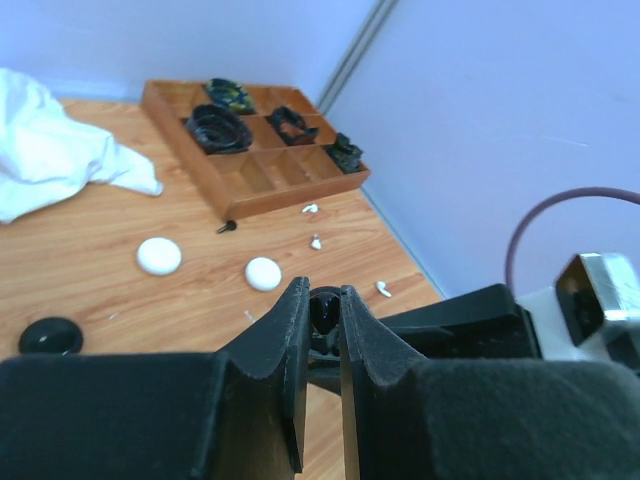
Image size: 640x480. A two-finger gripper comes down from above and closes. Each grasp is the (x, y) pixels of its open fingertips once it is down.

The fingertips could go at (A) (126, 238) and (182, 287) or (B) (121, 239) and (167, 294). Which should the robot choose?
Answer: A

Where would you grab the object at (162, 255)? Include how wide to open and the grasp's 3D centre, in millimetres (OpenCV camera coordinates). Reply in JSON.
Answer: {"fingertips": [[128, 250], [186, 269]], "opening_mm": 70, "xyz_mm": [-203, 21, 470]}

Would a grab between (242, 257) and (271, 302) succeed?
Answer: Yes

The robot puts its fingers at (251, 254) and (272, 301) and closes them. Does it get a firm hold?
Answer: Yes

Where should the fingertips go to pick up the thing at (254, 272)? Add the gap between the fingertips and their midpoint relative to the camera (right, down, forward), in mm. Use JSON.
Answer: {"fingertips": [[240, 262], [280, 291]], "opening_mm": 68, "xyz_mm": [-90, 46, 536]}

